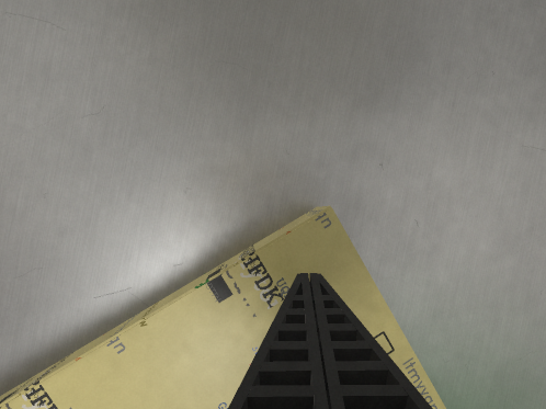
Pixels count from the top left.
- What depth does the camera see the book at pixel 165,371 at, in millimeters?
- The book at pixel 165,371 sits about 136 millimeters away.
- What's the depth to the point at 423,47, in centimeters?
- Estimated at 17.9 centimeters.
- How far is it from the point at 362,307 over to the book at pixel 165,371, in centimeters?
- Estimated: 8.7 centimeters.
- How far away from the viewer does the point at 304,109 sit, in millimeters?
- Estimated at 173 millimeters.
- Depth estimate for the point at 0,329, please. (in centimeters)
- 15.8 centimeters.
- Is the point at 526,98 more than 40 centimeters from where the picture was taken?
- No
